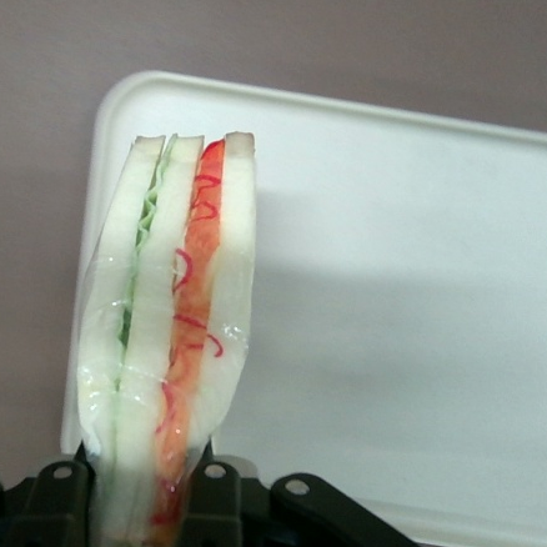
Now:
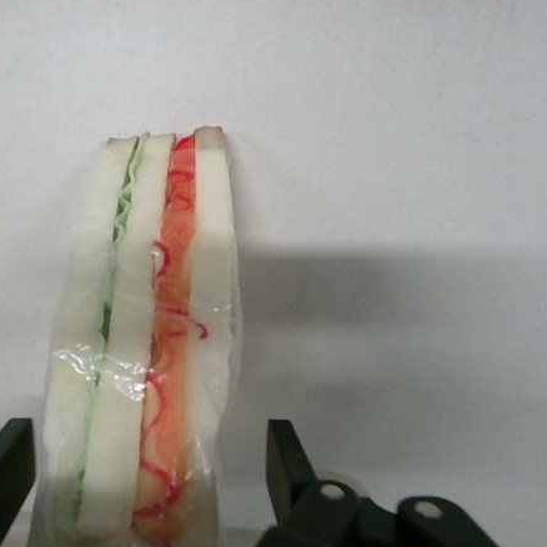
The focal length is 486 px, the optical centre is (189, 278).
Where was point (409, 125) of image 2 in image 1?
[429, 233]
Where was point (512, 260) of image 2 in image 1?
[486, 324]
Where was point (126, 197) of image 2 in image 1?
moved
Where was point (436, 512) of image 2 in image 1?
on the gripper
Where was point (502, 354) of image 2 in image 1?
[475, 384]
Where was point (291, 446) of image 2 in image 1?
on the gripper
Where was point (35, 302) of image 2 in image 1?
hidden
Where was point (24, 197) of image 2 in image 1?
hidden
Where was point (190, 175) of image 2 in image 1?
moved
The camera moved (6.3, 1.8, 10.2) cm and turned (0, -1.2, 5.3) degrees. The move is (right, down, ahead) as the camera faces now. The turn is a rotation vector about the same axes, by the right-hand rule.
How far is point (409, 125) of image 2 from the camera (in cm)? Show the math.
Same point in image 1: (429, 233)
Lens distortion: small
Corrected for the turn = (429, 233) rotated by (0, 1.2, -5.3) degrees = (437, 210)
Shift in y = 210 - 125 = 85 px
Pixels from centre = 210 - 278 = -68 px
Depth = (focal length · move down - pixels from centre · move ahead) / shift = (486 · 1.8 - (-68) · 10.2) / 85 = (874.8 - (-693.6)) / 85 = 1568.4 / 85 = 18.5 cm
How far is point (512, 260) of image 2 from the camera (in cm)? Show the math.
Same point in image 1: (486, 324)
Lens distortion: small
Corrected for the turn = (486, 324) rotated by (0, 1.2, -5.3) degrees = (503, 296)
Shift in y = 296 - 260 = 36 px
Pixels from centre = 296 - 278 = 18 px
Depth = (focal length · move down - pixels from centre · move ahead) / shift = (486 · 1.8 - 18 · 10.2) / 36 = (874.8 - 183.6) / 36 = 691.2 / 36 = 19.2 cm
